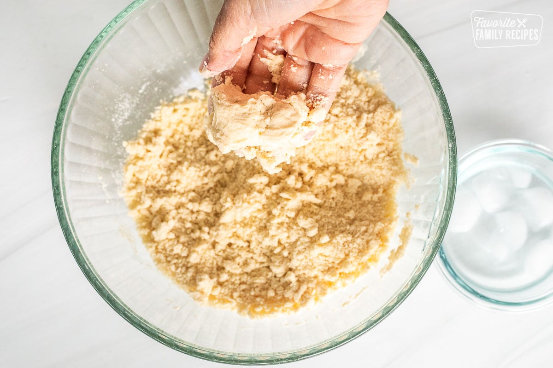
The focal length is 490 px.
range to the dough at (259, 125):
28 centimeters
